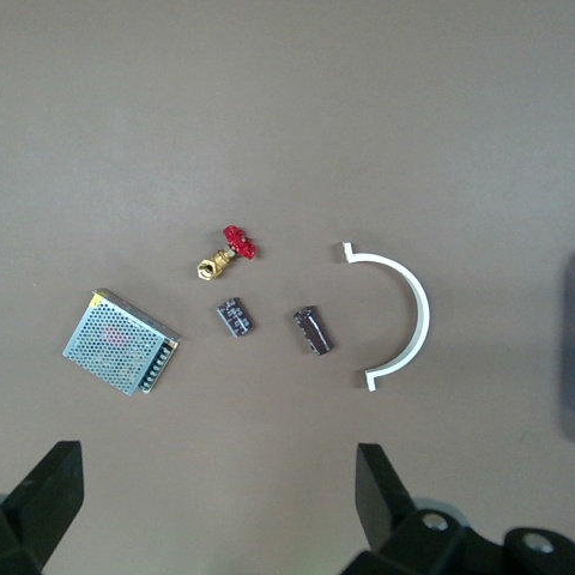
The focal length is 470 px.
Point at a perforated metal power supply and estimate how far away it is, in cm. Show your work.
Location: (120, 344)
Edge pixels: (80, 320), (162, 369)
Size in pixels = sqrt((162 - 80)^2 + (369 - 320)^2) = 96 px
Real size: about 12.6 cm
Depth = focal length * real size / size in pixels = 470 * 12.6 / 96 = 61.7 cm
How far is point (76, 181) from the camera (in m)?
0.63
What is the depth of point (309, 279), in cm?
62.0
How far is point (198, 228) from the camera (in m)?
0.62
